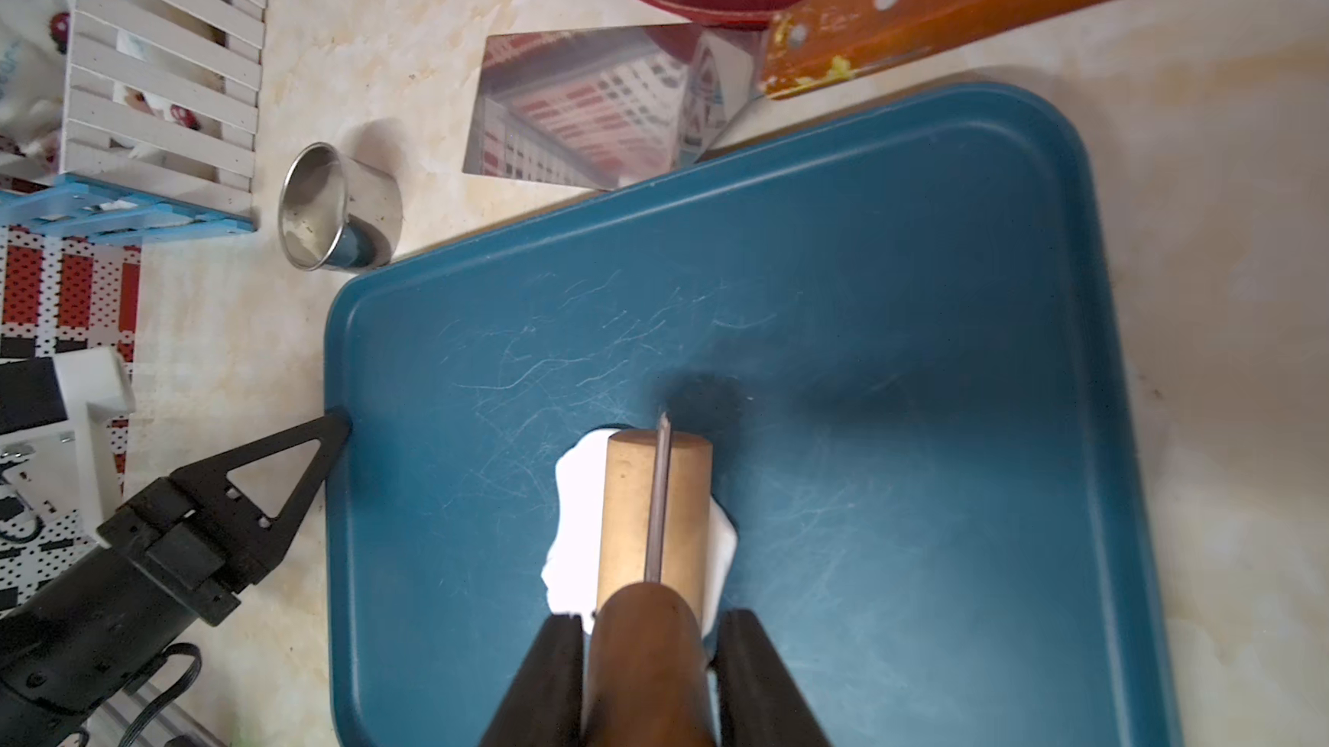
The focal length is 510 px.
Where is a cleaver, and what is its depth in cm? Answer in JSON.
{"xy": [582, 108], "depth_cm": 22.7}
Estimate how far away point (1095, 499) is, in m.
0.141
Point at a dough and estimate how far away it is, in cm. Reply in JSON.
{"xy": [578, 512], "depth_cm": 20.8}
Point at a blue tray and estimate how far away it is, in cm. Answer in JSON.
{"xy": [899, 386], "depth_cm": 16.4}
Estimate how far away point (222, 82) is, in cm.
38.2
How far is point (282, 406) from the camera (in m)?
0.334
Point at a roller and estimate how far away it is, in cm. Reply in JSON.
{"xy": [626, 512], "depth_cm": 16.0}
